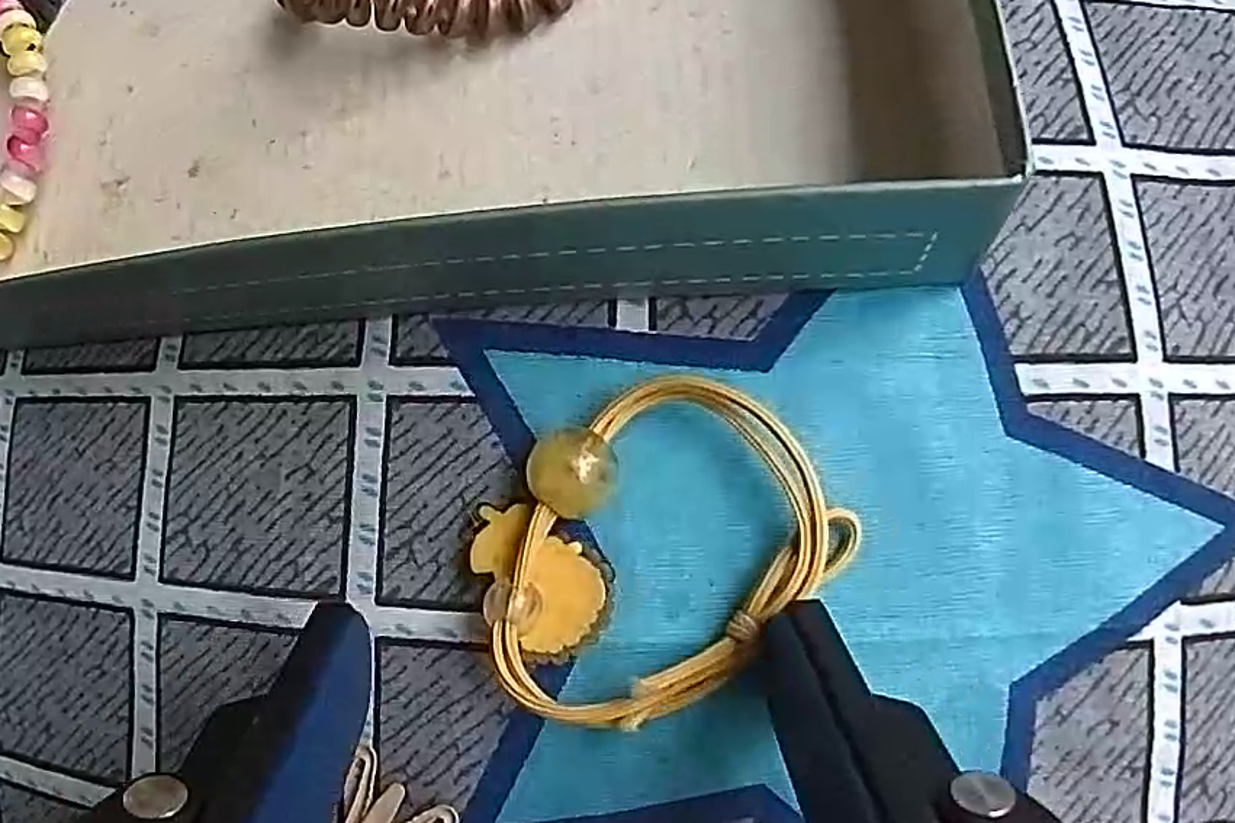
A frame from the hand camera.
To touch the bead seen at (x=568, y=465) and then the blue star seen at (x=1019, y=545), should the gripper travel to the right or left?
Answer:
right
After a quarter turn clockwise, is the bead seen at (x=568, y=465) below or above the blue star?
Answer:
above
